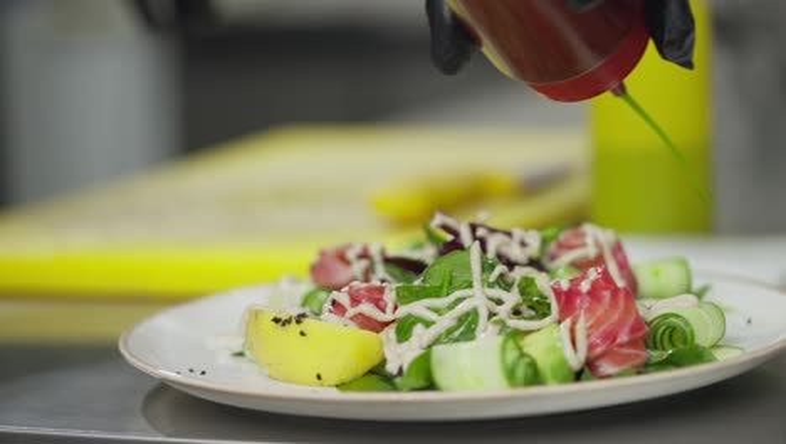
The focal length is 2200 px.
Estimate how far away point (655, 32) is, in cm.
85.3
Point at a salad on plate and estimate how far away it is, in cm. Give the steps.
Location: (486, 311)
Edge pixels: (244, 322), (717, 305)
Span in pixels = √((717 - 244)² + (322 - 305)²) = 473 px
Actual span ≈ 18.6 cm
Depth = focal length · actual span / span in pixels = 2200 · 18.6 / 473 = 86.5 cm
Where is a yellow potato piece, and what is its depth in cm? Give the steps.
Location: (309, 348)
Edge pixels: (246, 337), (380, 360)
Span in pixels = √((380 - 246)² + (360 - 337)²) = 136 px
Actual span ≈ 5.3 cm
Depth = focal length · actual span / span in pixels = 2200 · 5.3 / 136 = 85.7 cm
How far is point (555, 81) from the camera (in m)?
0.875
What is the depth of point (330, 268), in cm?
98.5
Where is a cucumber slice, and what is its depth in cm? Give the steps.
Location: (482, 365)
Edge pixels: (432, 365), (534, 364)
Span in pixels = √((534 - 432)² + (365 - 364)²) = 102 px
Actual span ≈ 3.8 cm
Depth = focal length · actual span / span in pixels = 2200 · 3.8 / 102 = 82.0 cm
